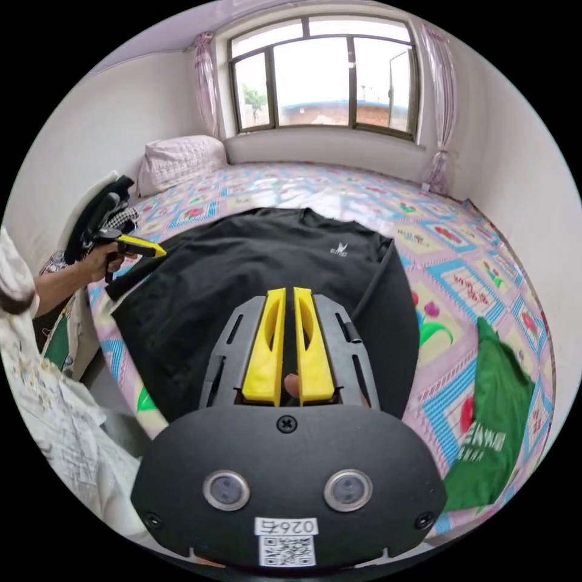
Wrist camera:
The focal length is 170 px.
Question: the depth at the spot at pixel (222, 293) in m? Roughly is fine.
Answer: ~0.5 m

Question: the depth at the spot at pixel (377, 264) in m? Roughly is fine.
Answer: ~0.5 m

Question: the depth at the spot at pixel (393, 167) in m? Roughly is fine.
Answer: ~1.7 m

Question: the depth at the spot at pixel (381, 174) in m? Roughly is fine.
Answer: ~1.8 m

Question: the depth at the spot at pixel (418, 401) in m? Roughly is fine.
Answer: ~0.3 m

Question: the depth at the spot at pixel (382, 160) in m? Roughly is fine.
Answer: ~1.7 m

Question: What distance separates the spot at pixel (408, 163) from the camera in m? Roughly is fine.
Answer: ~1.6 m

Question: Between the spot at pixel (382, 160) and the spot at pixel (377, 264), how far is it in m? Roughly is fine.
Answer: ~2.3 m

